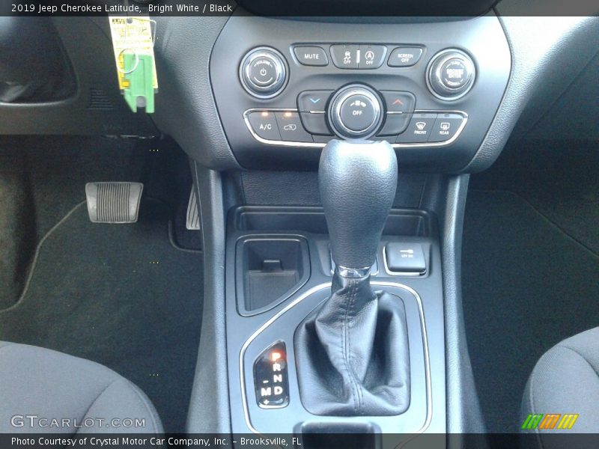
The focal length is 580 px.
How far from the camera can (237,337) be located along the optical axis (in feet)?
2.91

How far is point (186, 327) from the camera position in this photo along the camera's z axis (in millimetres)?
1457

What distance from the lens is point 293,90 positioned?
839mm

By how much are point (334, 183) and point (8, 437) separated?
0.58 meters

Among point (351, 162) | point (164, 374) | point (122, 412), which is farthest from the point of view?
point (164, 374)

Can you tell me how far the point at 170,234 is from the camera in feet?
5.41

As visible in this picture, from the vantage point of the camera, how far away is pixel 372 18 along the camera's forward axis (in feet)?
2.69

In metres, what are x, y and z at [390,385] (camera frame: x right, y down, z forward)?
(0.13, 0.23, 0.83)

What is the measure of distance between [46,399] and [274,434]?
1.13 feet

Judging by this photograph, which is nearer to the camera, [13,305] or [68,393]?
[68,393]

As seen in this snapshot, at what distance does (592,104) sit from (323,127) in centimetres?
72

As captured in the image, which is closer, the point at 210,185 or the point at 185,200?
the point at 210,185

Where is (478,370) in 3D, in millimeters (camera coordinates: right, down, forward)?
(426, 348, 1376)

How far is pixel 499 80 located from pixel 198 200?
1.90 feet

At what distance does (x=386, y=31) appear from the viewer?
82cm

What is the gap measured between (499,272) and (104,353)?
1062 millimetres

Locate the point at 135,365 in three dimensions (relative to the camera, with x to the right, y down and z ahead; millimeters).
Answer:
(-399, 343, 1399)

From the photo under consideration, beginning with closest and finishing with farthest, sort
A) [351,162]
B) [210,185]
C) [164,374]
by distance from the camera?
[351,162] < [210,185] < [164,374]

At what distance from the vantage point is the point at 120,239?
1642 mm

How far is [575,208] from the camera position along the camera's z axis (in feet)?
5.69

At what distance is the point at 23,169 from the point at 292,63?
1.18 m

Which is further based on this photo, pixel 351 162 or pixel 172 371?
pixel 172 371

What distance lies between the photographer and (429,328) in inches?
35.4
